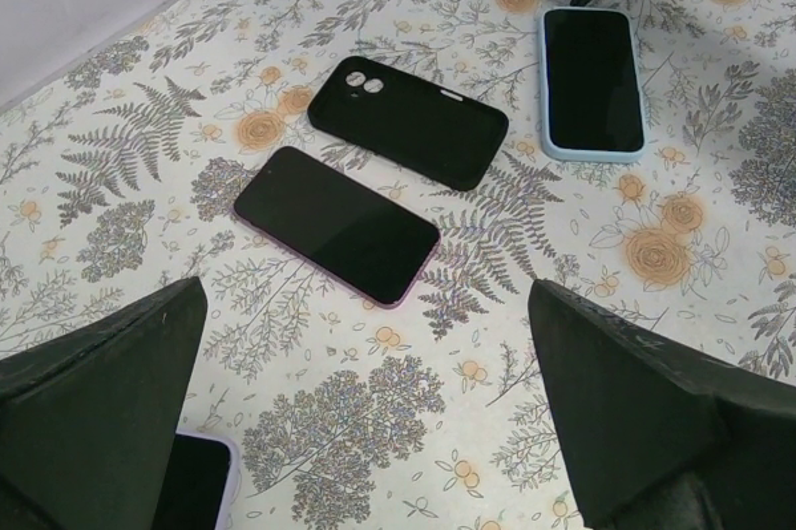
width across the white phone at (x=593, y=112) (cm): 7.7
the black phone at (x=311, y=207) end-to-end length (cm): 14.5
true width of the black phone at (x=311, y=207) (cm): 6.8
